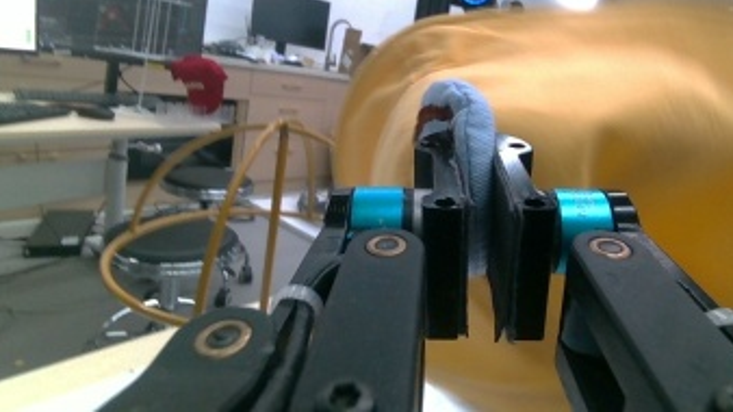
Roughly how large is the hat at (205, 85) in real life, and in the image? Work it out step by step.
Physical size ≈ 19.5 cm
Opposite edges: (187, 57), (219, 106)
Size in pixels = √((219 − 187)² + (106 − 57)²) = 59 px
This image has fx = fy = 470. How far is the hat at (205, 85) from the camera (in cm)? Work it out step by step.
Depth = focal length × physical size ÷ size in pixels = 470 × 19.5 ÷ 59 = 155.3 cm
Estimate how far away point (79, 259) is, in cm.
186.3
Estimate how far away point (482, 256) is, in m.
0.104
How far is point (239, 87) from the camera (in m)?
2.778
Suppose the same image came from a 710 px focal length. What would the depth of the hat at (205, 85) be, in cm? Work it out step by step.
Depth = focal length × physical size ÷ size in pixels = 710 × 19.5 ÷ 59 = 234.7 cm
